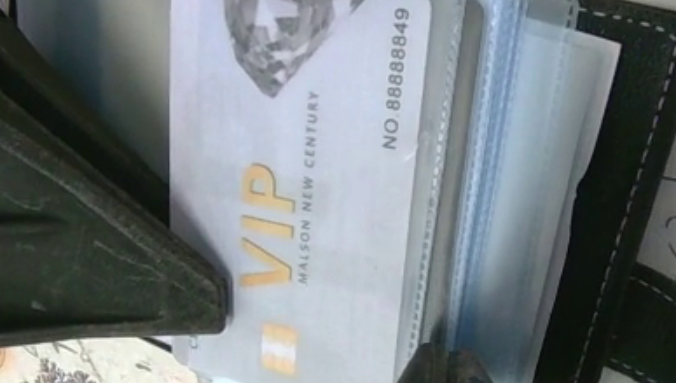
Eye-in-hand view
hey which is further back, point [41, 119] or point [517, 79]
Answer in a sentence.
It would be point [41, 119].
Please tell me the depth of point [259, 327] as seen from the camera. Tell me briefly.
Looks like 6.5 inches.
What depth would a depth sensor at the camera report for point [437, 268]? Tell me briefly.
5.5 inches from the camera.
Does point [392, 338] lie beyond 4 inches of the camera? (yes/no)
Yes.
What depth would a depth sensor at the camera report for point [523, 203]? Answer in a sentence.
It's about 5.2 inches away.
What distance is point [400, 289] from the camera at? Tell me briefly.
Looks like 5.7 inches.
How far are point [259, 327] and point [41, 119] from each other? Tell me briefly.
2.4 inches
